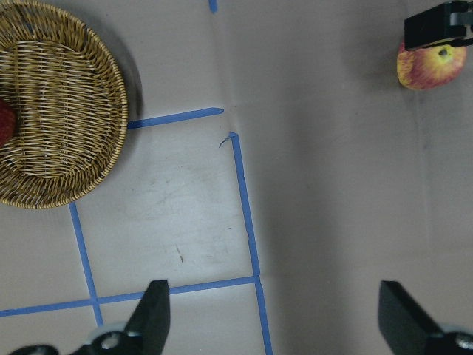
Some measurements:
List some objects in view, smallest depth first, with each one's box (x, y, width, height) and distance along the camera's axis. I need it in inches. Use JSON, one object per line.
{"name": "red and yellow apple", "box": [0, 98, 16, 50], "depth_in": 16.6}
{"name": "brown wicker basket", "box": [0, 0, 128, 209], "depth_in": 17.6}
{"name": "blue tape strip", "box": [128, 108, 96, 21], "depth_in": 17.8}
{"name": "blue tape strip", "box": [69, 202, 34, 124], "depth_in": 18.9}
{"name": "blue tape strip", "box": [170, 277, 85, 17], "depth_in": 19.0}
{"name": "blue tape strip", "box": [98, 292, 46, 12], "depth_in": 19.1}
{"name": "blue tape strip", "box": [255, 277, 18, 78], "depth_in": 19.3}
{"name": "blue tape strip", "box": [0, 300, 92, 17], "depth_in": 19.3}

